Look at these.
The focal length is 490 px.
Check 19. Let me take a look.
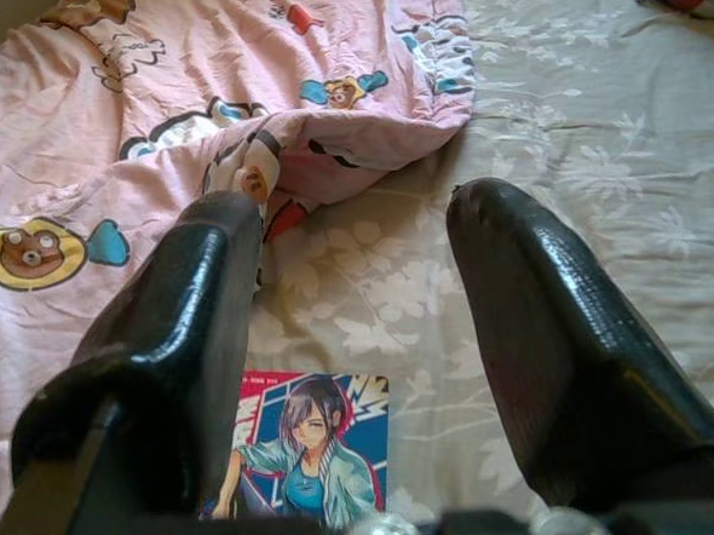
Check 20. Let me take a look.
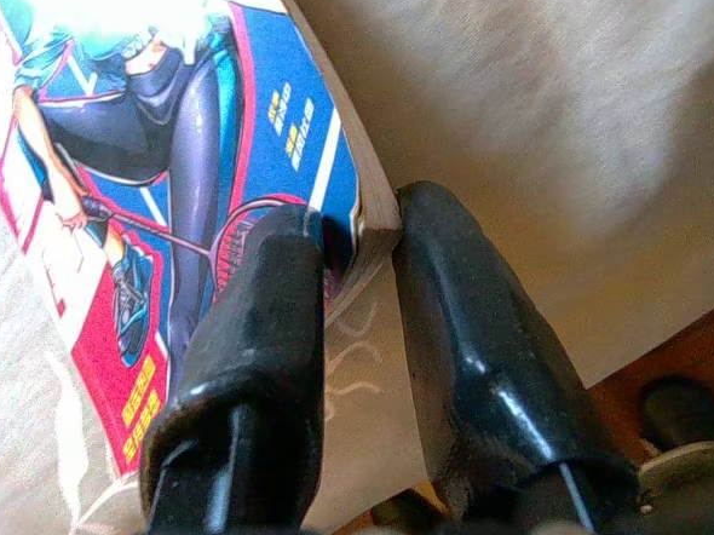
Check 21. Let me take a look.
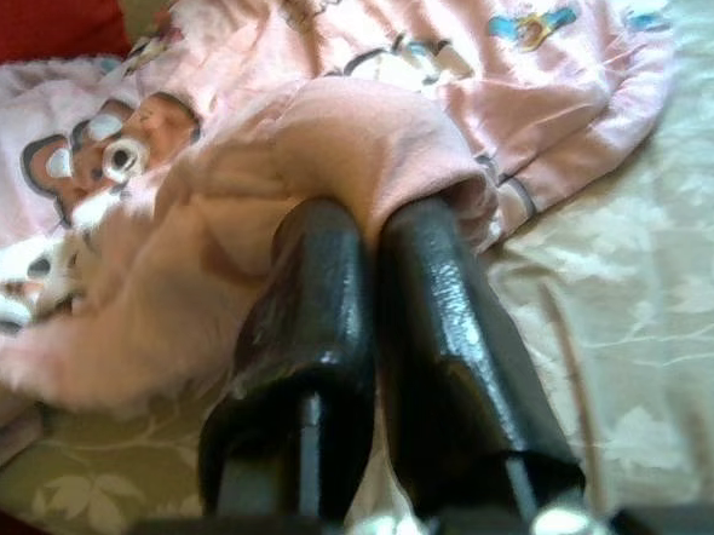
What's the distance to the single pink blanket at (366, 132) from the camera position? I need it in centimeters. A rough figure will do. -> 9 centimeters
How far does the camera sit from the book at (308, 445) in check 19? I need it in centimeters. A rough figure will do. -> 34 centimeters
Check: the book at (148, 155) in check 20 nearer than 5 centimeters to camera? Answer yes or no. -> no
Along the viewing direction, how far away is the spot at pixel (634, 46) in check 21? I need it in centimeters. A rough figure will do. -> 54 centimeters
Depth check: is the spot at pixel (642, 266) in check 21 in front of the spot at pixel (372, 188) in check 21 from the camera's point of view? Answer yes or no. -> no
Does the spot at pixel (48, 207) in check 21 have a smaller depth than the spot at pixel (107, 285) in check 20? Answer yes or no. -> no
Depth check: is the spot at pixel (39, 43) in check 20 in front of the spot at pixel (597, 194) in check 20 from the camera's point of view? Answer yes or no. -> no
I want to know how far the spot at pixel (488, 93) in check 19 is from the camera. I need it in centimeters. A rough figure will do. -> 64 centimeters
